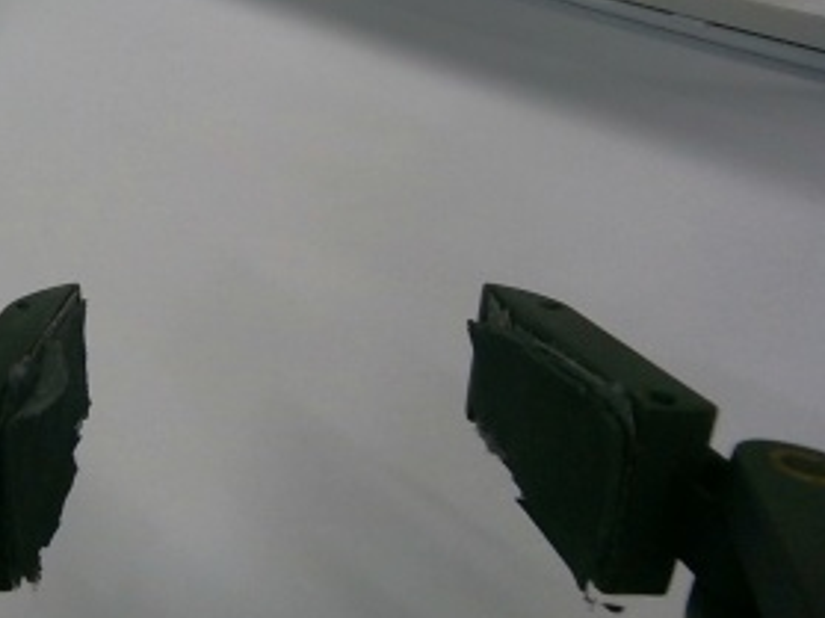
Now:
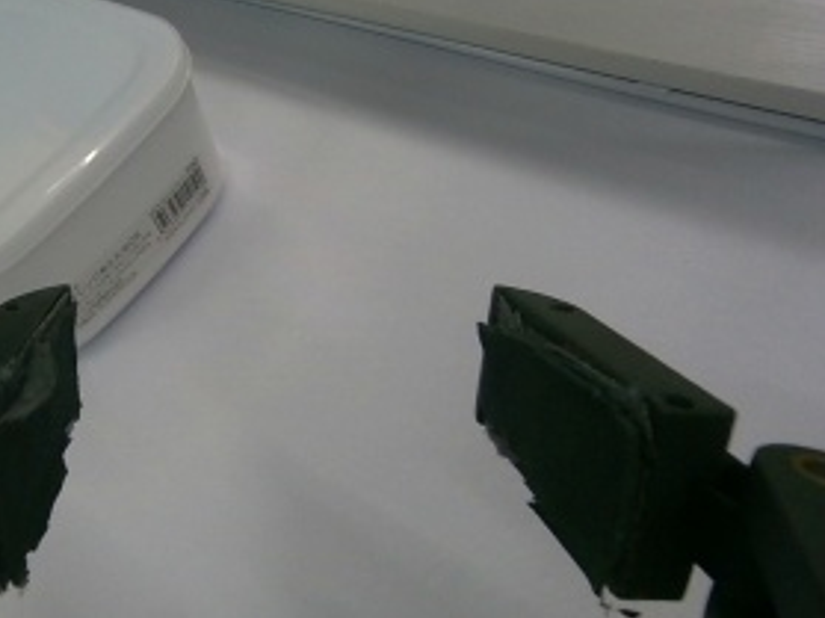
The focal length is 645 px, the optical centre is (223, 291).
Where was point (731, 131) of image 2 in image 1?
[766, 71]
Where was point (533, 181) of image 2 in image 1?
[547, 119]
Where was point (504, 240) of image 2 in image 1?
[512, 181]
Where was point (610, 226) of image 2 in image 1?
[628, 169]
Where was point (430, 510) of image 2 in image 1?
[420, 465]
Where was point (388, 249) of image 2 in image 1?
[387, 187]
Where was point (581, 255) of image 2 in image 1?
[595, 200]
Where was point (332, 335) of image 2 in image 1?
[323, 277]
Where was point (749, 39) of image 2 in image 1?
out of view
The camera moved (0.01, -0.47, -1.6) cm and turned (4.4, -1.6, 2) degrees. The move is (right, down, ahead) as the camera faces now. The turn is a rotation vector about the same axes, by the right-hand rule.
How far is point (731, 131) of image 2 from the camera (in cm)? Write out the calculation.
Match in image 1: (766, 71)
Lens distortion: small
With the camera's turn undone = (766, 71) rotated by (-4.4, 1.6, -2) degrees = (777, 102)
Disparity in x = 777 - 731 = 46 px
Pixels from centre = 777 - 223 = 554 px
Depth = (focal length * move right - pixels from centre * move ahead) / disparity = (645 * 0.01 - 554 * (-1.6)) / 46 = (6.45 - (-886.4)) / 46 = 892.85 / 46 = 19.4 cm
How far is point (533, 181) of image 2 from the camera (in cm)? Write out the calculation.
Match in image 1: (547, 119)
Lens distortion: small
With the camera's turn undone = (547, 119) rotated by (-4.4, 1.6, -2) degrees = (558, 158)
Disparity in x = 558 - 533 = 25 px
Pixels from centre = 558 - 223 = 335 px
Depth = (focal length * move right - pixels from centre * move ahead) / disparity = (645 * 0.01 - 335 * (-1.6)) / 25 = (6.45 - (-536)) / 25 = 542.45 / 25 = 21.7 cm
